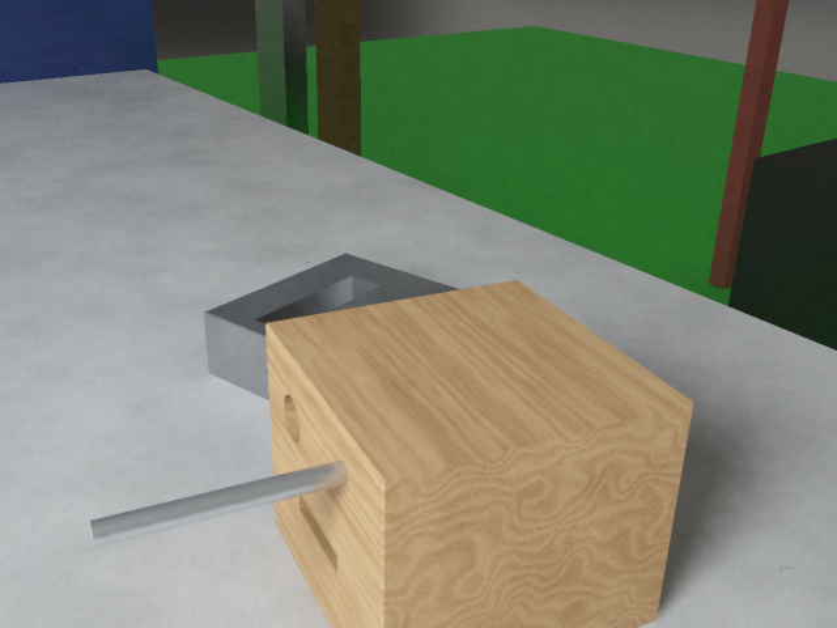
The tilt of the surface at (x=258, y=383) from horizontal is 90°.
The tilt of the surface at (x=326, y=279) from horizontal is 1°.
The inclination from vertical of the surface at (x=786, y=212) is 0°.
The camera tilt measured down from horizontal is 25°.
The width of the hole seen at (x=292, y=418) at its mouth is 13 mm.
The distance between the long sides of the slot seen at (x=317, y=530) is 6 mm.
